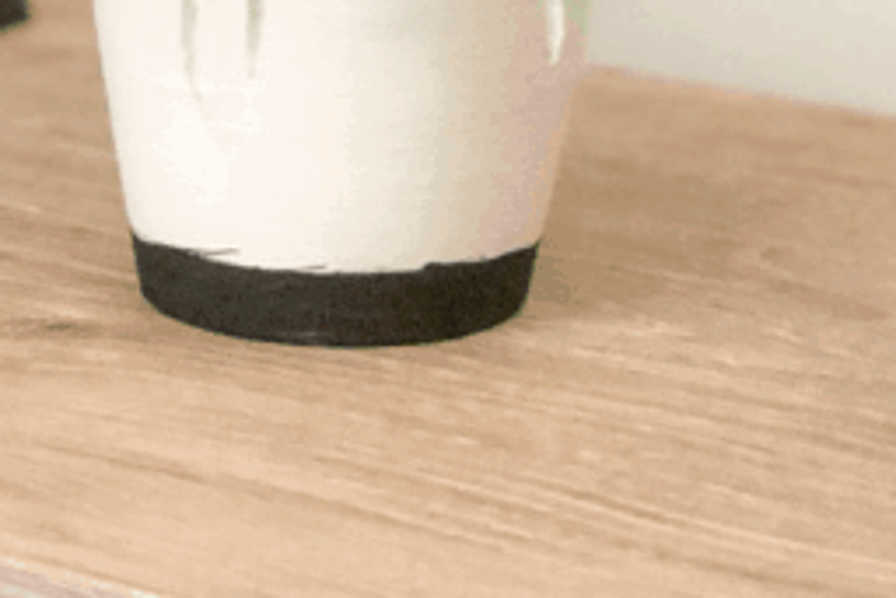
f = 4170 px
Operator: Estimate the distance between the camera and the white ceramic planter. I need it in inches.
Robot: about 29.1 in
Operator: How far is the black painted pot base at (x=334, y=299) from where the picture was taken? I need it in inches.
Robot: about 29.6 in
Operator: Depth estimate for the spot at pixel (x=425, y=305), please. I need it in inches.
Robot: about 29.8 in
